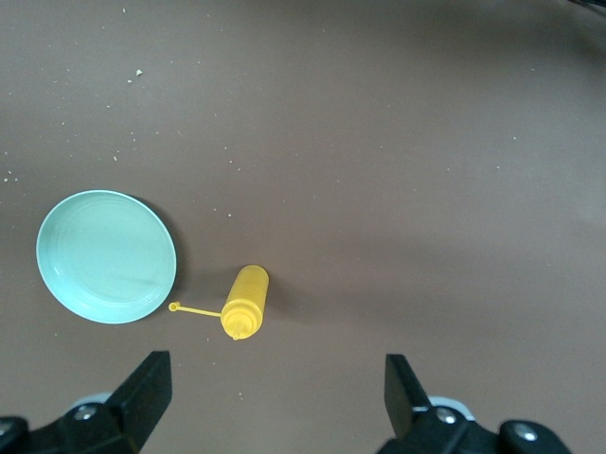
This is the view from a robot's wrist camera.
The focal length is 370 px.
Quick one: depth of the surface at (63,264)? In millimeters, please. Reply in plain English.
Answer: In camera coordinates, the surface at (63,264) has a depth of 538 mm.
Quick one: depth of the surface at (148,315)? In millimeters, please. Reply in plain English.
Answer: In camera coordinates, the surface at (148,315) has a depth of 565 mm.
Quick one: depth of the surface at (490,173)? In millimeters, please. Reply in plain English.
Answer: In camera coordinates, the surface at (490,173) has a depth of 527 mm.
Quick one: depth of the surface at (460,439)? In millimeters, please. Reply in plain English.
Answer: In camera coordinates, the surface at (460,439) has a depth of 95 mm.
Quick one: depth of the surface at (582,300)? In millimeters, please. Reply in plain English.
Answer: In camera coordinates, the surface at (582,300) has a depth of 566 mm.
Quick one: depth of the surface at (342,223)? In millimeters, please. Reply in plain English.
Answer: In camera coordinates, the surface at (342,223) has a depth of 539 mm.
